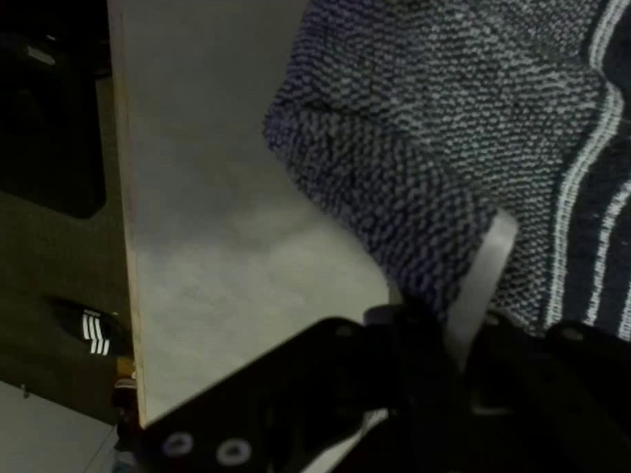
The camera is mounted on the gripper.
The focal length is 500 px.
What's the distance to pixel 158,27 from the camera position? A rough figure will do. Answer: 27 cm
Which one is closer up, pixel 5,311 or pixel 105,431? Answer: Pixel 5,311
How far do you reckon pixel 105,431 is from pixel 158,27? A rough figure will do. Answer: 281 cm
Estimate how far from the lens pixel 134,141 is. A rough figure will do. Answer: 33 cm
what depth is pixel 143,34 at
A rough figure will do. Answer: 28 cm
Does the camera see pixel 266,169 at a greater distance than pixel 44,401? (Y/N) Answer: N
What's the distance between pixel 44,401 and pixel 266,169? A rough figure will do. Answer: 289 cm
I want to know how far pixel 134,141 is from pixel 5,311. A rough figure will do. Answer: 227 cm
